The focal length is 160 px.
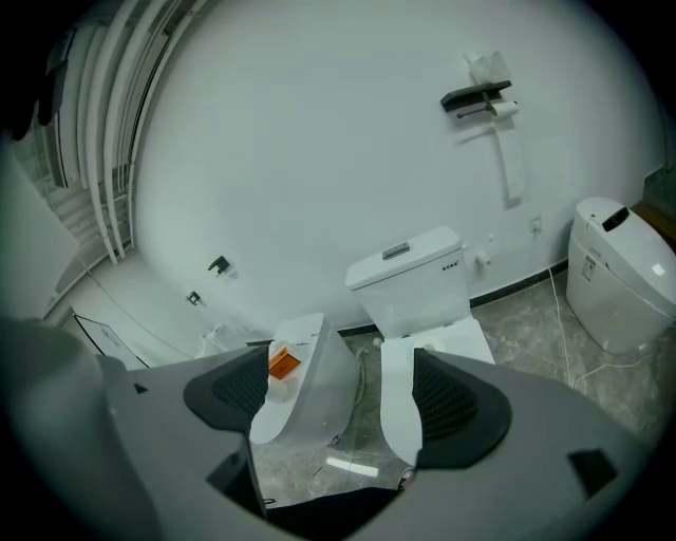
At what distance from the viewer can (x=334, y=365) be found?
2.520 feet

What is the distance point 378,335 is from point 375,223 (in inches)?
32.29

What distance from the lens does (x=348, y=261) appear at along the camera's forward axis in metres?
0.89

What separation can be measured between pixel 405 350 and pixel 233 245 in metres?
1.20

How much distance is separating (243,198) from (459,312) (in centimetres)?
117.3

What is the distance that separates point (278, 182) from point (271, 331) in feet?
4.67

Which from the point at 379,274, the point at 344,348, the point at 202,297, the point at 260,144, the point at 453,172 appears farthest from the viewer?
the point at 202,297

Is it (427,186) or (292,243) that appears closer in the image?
(427,186)

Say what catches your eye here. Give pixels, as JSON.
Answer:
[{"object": "small white toilet paper roll", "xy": [505, 109]}, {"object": "black wall holder", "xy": [479, 97]}]

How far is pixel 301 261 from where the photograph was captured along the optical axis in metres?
0.96

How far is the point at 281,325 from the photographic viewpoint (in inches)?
38.28

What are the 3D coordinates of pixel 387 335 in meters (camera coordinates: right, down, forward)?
(0.199, 0.265, 0.611)

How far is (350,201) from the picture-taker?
2.272 feet

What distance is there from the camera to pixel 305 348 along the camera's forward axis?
714 mm

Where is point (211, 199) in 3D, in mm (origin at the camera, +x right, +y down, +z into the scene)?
(-829, -470, 830)

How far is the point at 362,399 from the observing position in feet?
2.67

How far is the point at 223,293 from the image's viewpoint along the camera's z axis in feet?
4.53

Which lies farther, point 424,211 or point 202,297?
point 202,297
